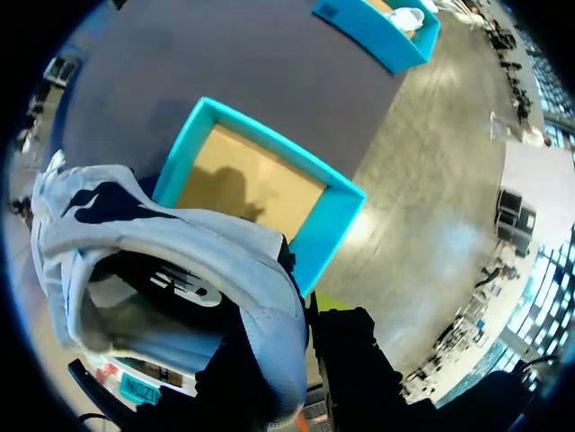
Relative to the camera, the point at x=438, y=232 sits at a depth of 78.2 in.
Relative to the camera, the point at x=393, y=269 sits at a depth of 72.8 in.
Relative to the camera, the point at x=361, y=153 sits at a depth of 17.1 in.
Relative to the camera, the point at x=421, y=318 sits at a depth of 105.6 in.
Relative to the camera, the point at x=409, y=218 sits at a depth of 66.7 in.
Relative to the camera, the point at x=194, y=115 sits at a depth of 7.5 in.
